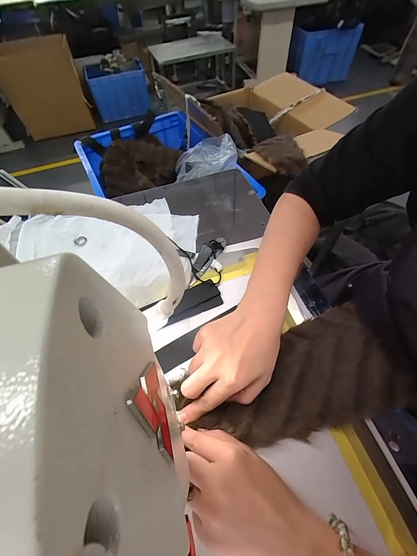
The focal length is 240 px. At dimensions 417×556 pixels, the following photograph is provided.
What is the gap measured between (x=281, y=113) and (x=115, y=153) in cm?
56.8

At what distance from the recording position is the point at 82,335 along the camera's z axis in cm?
6.9

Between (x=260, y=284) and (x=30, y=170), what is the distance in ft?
8.45

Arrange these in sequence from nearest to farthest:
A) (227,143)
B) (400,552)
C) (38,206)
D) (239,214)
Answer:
1. (38,206)
2. (400,552)
3. (239,214)
4. (227,143)

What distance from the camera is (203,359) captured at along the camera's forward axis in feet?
0.84

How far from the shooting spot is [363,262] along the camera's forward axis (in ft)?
3.72

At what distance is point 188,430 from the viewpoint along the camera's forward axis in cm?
24.1

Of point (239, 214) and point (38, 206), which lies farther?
point (239, 214)

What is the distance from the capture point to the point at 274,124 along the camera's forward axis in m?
0.86

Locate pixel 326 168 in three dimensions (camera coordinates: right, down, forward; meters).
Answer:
(0.147, -0.137, 0.305)

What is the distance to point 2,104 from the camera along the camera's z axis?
194.6cm

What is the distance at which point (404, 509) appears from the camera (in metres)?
0.24

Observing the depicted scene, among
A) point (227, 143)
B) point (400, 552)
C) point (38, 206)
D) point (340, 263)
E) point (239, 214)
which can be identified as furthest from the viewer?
point (340, 263)

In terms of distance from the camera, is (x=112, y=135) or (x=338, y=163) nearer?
(x=338, y=163)

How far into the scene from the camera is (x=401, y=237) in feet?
4.27

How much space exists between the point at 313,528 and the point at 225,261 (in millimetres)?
295

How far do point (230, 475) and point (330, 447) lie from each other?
12.2 centimetres

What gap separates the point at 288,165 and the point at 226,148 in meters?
0.15

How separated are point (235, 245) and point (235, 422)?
0.25 meters

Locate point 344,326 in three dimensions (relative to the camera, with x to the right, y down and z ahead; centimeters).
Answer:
(16.7, 6.0, 30.0)

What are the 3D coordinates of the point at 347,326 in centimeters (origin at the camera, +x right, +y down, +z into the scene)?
(16.9, 6.0, 29.9)

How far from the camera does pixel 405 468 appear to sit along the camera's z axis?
323 millimetres

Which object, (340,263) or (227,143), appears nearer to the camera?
(227,143)
